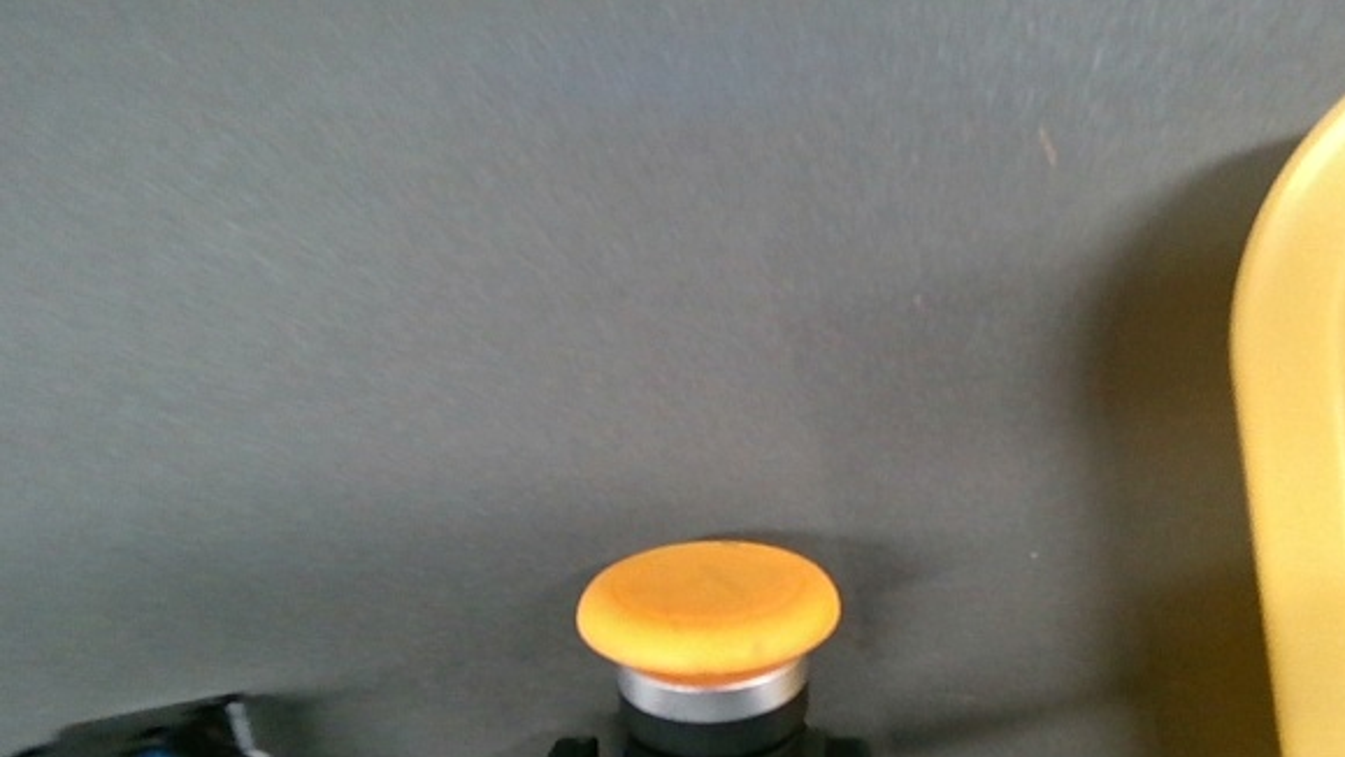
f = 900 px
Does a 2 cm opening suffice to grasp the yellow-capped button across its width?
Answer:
No
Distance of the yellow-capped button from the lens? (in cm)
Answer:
13 cm
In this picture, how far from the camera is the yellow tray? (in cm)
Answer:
12 cm
